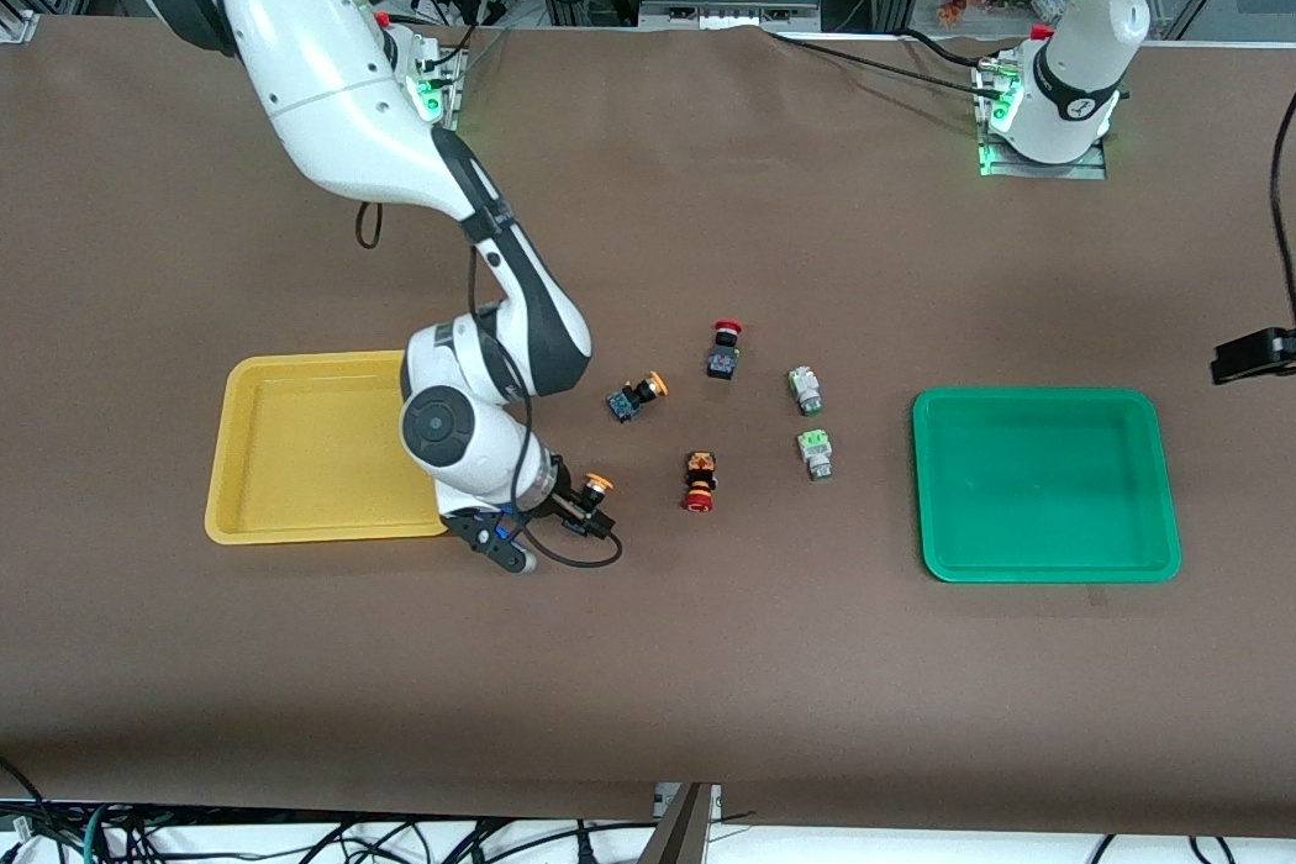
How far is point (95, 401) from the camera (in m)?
1.129
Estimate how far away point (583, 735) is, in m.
0.984
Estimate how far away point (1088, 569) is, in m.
1.033
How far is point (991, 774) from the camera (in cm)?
97.1
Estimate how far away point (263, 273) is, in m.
1.193
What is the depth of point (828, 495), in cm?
108.2
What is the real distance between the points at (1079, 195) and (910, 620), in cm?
70.9
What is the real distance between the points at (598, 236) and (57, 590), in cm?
85.9
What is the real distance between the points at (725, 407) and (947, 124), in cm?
59.6
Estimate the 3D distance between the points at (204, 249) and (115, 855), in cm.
81.6
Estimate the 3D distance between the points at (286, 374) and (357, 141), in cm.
58.2
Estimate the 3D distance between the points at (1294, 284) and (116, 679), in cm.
169.7
